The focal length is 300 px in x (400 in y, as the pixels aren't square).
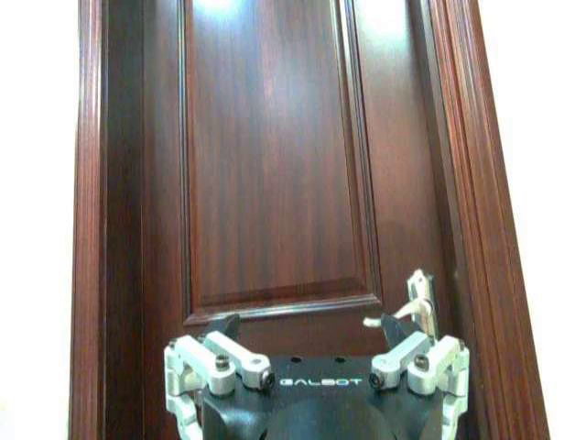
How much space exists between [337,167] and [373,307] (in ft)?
0.699

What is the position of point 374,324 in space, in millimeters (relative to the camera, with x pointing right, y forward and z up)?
(140, 526, -130)

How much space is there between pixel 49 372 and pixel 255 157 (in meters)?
0.537

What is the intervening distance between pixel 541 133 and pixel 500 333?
0.730ft

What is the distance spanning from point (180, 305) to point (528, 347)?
0.614 metres

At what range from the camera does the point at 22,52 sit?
28.17 inches

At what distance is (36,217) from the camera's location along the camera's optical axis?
26.43 inches

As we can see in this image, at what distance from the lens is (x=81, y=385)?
570mm

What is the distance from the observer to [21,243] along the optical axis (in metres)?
0.673

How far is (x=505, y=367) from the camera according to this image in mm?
396

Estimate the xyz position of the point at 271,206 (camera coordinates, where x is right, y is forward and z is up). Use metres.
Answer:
(-0.050, 0.626, 0.030)

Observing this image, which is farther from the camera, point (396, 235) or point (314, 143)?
point (314, 143)

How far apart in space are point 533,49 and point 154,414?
84.9 centimetres

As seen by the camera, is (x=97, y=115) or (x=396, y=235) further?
(x=97, y=115)

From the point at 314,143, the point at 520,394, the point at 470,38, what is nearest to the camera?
the point at 520,394

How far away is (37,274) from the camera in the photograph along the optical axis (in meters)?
0.654

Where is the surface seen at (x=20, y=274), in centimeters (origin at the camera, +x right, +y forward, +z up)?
(-61.1, 66.4, -8.1)

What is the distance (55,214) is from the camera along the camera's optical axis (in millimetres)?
666

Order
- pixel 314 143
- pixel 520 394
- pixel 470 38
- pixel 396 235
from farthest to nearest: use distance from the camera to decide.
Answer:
pixel 314 143 → pixel 396 235 → pixel 470 38 → pixel 520 394

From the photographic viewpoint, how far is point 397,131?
1.856 ft

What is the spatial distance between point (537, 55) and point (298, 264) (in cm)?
45.6

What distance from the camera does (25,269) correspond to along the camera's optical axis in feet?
2.172

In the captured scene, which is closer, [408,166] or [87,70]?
[408,166]
